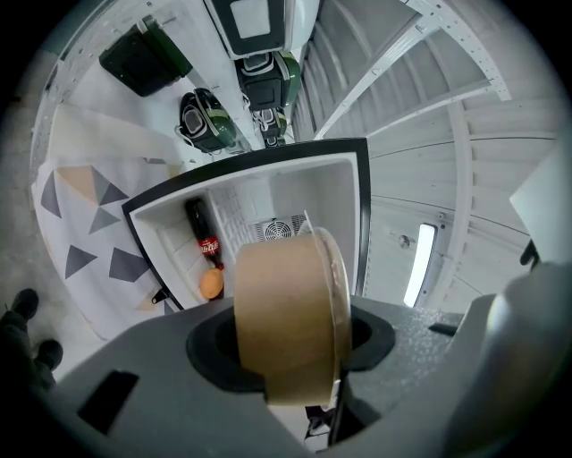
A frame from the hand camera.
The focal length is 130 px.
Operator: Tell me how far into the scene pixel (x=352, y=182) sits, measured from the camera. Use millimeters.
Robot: Approx. 192 mm
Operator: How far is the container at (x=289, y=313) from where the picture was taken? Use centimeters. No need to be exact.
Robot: Approx. 7 cm
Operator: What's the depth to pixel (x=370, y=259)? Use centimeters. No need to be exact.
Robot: Approx. 291 cm
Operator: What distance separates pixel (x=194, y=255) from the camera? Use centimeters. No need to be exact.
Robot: Approx. 34 cm
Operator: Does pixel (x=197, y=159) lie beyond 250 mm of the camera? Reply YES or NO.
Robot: YES
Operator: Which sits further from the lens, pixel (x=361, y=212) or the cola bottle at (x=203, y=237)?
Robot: The cola bottle at (x=203, y=237)
